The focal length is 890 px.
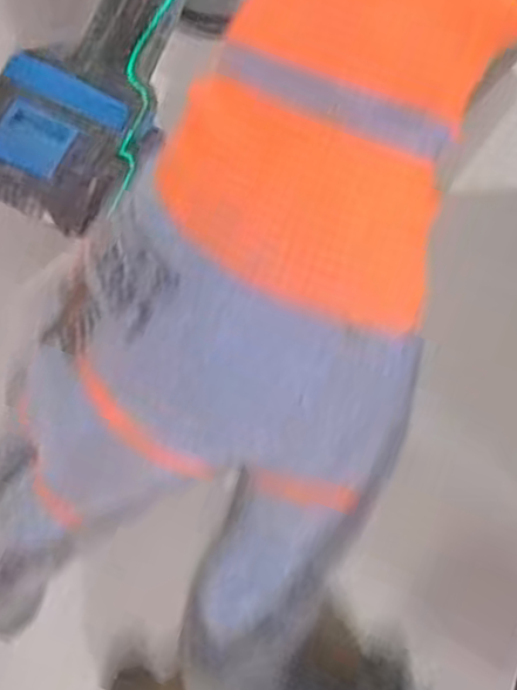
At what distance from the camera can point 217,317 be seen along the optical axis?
16.9 centimetres

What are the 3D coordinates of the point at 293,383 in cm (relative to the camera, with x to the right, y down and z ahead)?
(0.6, 0.7, 17.1)

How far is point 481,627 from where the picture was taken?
49.3 centimetres

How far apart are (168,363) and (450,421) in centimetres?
35.1

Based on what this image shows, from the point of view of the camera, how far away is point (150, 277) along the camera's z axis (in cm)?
17.7

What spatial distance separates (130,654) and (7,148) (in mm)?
216

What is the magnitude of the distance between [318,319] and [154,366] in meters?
0.033

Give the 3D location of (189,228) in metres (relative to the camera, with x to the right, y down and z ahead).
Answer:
(-0.014, -0.023, 0.175)

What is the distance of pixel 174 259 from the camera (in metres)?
0.174

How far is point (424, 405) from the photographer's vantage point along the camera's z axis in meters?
0.498

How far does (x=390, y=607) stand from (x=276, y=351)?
35.2 centimetres

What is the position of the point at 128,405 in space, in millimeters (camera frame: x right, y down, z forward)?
(-26, 12, 174)

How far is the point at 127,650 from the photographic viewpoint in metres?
0.263

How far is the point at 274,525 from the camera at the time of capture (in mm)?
180

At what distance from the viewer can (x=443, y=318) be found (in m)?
0.489

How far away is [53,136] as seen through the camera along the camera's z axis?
1.219ft
